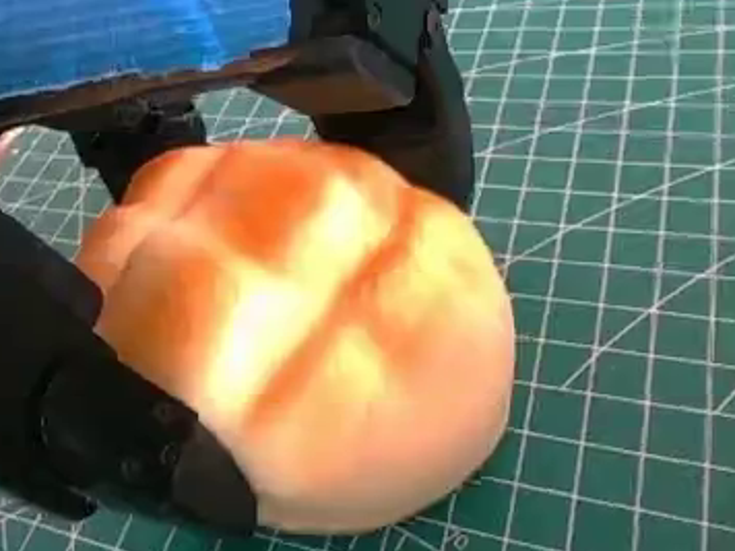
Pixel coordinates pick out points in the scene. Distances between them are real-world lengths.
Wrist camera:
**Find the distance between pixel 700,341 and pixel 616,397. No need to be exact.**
2 centimetres

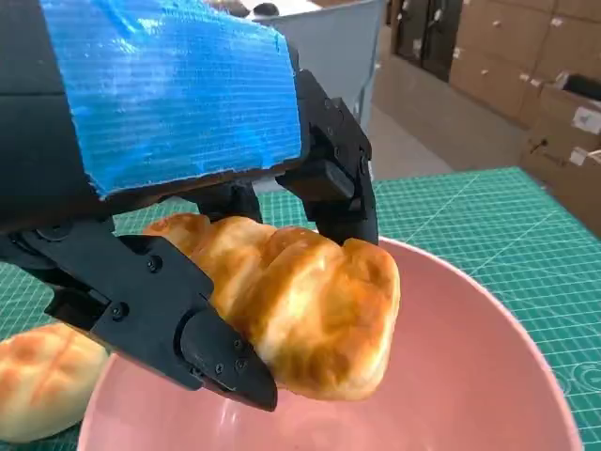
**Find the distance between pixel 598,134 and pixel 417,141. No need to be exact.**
74 centimetres

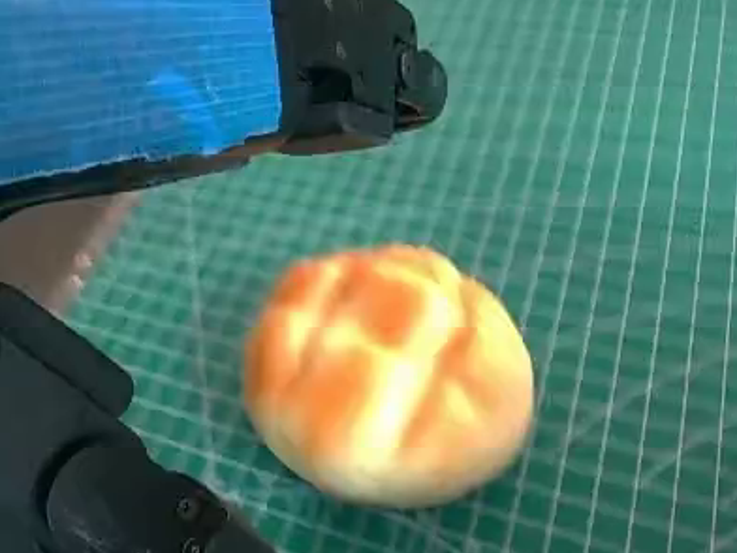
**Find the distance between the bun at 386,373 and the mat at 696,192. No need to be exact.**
15 centimetres

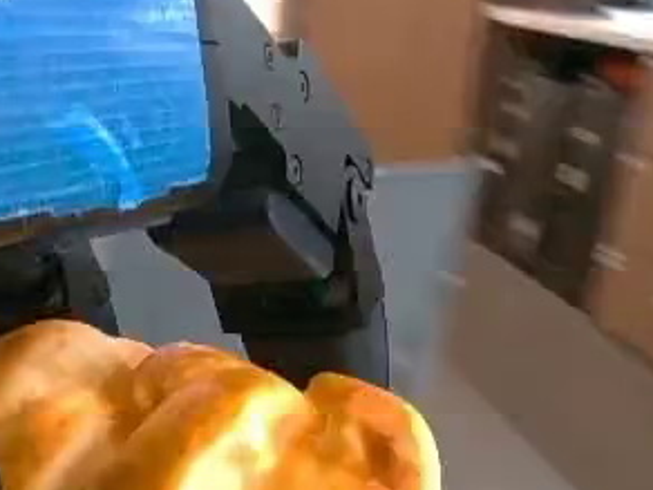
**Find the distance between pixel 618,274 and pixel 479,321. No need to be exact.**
40 centimetres

